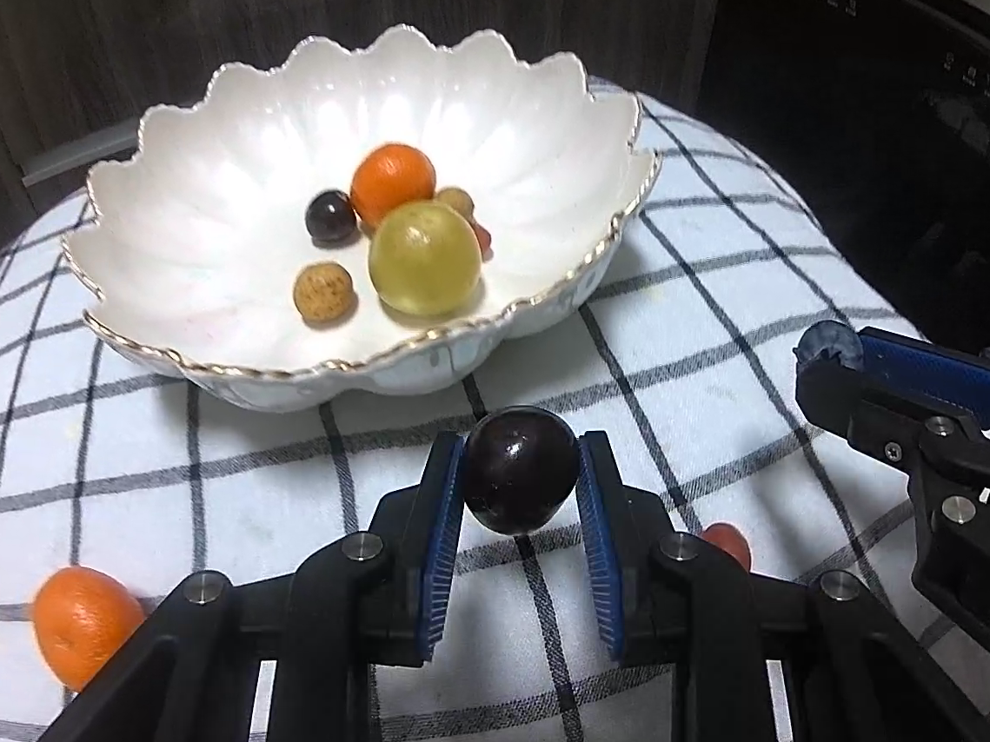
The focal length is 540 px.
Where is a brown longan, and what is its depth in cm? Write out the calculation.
Location: (324, 294)
Opposite edges: (314, 264), (334, 325)
Apparent size = sqrt((334 - 314)^2 + (325 - 264)^2) = 64 px
Physical size ≈ 2.7 cm
Depth = focal length * physical size / apparent size = 540 * 2.7 / 64 = 22.8 cm
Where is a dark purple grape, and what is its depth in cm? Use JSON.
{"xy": [520, 470], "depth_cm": 10.7}
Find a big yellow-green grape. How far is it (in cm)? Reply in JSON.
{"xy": [424, 259], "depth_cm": 20.4}
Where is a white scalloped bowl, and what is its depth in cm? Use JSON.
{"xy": [196, 241], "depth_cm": 24.9}
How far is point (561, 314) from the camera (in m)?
0.190
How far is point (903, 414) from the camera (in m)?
0.099
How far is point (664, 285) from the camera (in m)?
0.254
